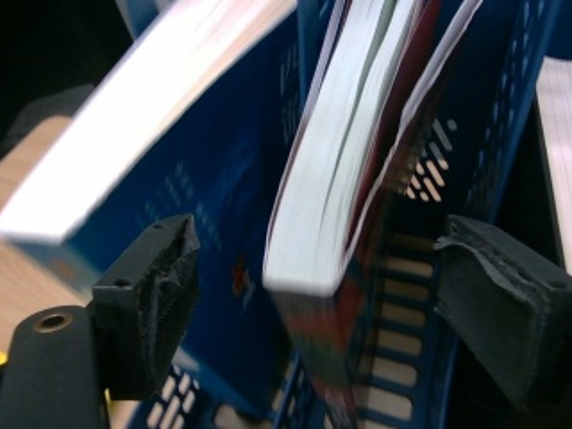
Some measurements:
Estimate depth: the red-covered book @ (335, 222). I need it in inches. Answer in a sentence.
The red-covered book @ (335, 222) lies at roughly 4 in from the camera.
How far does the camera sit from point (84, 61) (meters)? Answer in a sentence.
Along the camera's viewing axis, point (84, 61) is 1.48 m out.
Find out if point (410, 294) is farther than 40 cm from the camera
nope
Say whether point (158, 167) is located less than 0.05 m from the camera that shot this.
nope
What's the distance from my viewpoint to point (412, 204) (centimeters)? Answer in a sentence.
The depth of point (412, 204) is 34 cm.
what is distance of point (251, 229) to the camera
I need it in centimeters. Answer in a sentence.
Point (251, 229) sits 21 cm from the camera.
